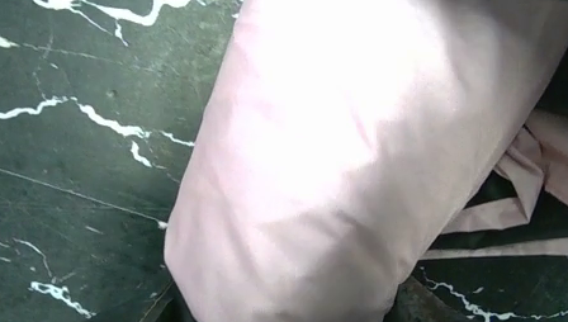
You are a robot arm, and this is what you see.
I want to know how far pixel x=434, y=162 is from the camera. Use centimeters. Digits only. 10.2
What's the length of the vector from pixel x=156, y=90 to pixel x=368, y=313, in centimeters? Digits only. 8.2
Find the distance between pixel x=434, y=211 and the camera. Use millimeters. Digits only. 107
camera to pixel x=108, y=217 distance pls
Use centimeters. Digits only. 15.0
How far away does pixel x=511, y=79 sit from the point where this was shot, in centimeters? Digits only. 10.2
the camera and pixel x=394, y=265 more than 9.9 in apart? no
